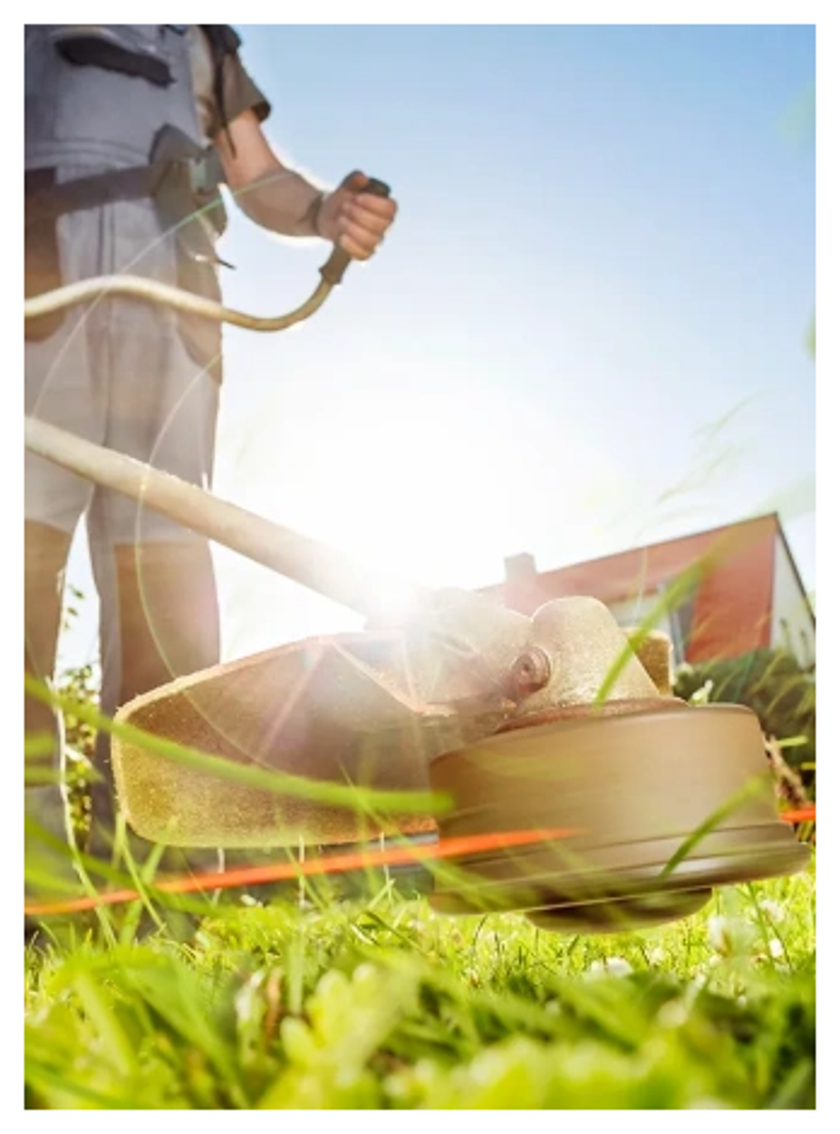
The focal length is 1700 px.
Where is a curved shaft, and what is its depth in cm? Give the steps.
Location: (167, 300)
Opposite edges: (25, 300), (317, 310)
Size in pixels = √((317 - 25)² + (310 - 300)²) = 292 px
True size ≈ 33.0 cm
Depth = focal length × true size / size in pixels = 1700 × 33.0 / 292 = 192.1 cm
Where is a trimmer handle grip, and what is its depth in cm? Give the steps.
Location: (339, 254)
Opposite edges: (327, 283), (375, 179)
Size in pixels = √((375 - 327)² + (283 - 179)²) = 115 px
True size ≈ 13.6 cm
Depth = focal length × true size / size in pixels = 1700 × 13.6 / 115 = 201.0 cm
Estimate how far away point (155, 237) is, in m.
2.260
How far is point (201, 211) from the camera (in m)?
2.248
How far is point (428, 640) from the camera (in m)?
1.435
